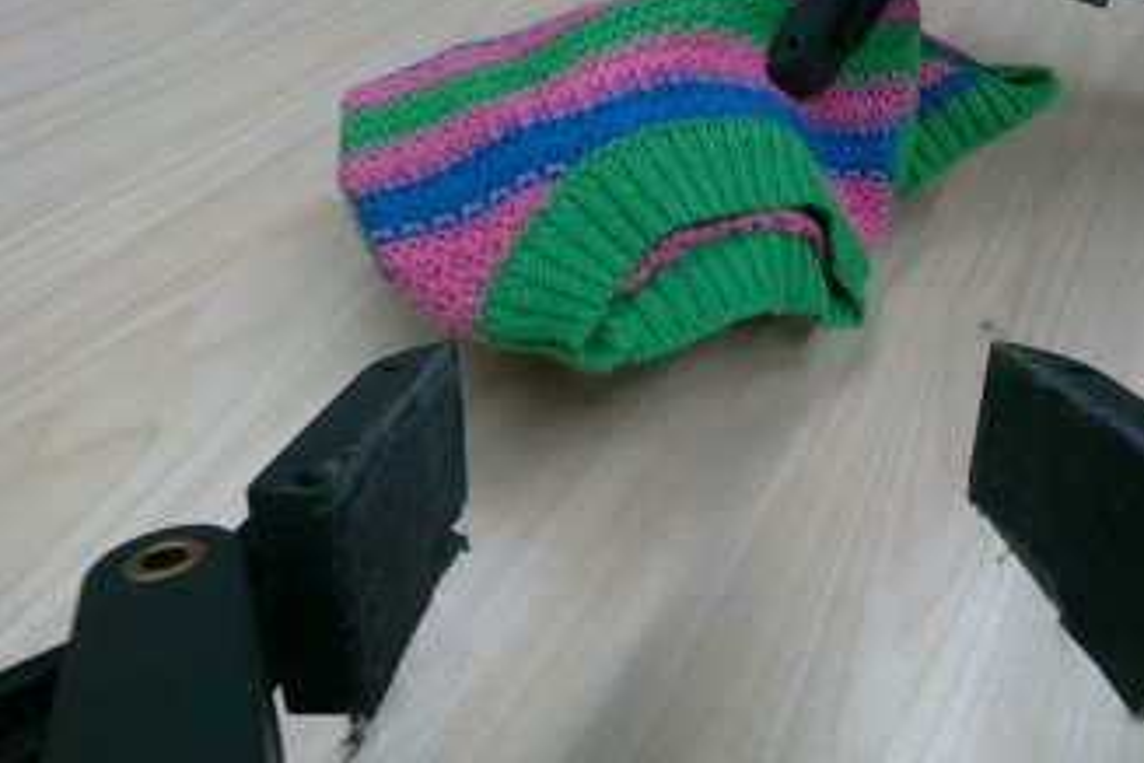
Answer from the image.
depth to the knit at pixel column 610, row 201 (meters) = 0.16
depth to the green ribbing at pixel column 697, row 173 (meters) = 0.17
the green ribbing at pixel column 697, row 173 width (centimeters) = 5
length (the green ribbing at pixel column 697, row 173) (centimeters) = 8
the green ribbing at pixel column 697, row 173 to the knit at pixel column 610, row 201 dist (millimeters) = 20
